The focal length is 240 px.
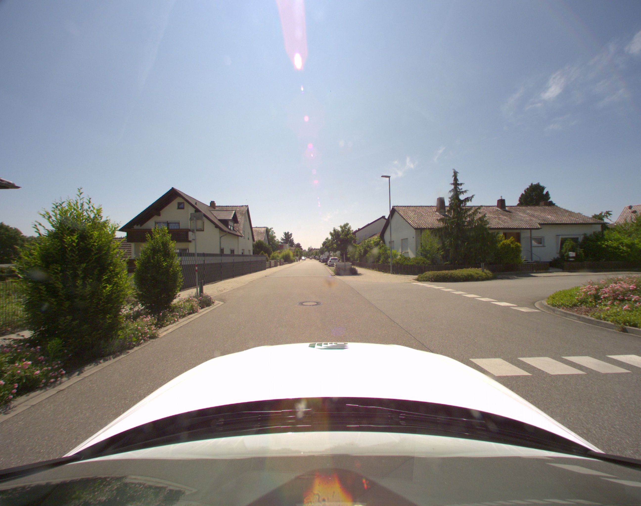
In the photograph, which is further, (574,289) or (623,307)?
(574,289)

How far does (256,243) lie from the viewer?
45.5 meters

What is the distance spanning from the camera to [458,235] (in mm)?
19209

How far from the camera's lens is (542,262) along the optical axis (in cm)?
2175

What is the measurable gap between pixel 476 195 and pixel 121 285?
69.7ft

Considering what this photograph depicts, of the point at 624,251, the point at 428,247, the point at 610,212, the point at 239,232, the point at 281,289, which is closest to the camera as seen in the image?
the point at 281,289

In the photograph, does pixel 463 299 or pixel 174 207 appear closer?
pixel 463 299

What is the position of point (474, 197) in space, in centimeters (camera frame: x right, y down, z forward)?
(1144, -407, 1841)

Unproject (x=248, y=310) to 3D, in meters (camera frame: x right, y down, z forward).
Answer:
(-2.30, 1.74, 7.20)

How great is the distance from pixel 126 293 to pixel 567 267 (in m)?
27.7

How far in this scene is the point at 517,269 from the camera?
1867 cm

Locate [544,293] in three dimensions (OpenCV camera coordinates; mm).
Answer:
(8872, 1678, 9688)

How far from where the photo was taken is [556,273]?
61.5 feet

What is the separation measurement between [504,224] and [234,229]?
30.3 metres

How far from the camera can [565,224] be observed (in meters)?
23.2

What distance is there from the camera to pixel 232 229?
29.6 metres

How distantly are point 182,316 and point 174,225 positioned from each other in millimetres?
22527

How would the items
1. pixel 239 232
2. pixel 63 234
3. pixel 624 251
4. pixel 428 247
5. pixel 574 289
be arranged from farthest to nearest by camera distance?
pixel 239 232 → pixel 624 251 → pixel 428 247 → pixel 574 289 → pixel 63 234

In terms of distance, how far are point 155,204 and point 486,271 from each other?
28671mm

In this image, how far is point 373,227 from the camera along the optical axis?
170 feet

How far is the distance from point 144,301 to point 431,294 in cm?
951

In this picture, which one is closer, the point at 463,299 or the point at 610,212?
the point at 463,299

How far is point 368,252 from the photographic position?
32108 mm
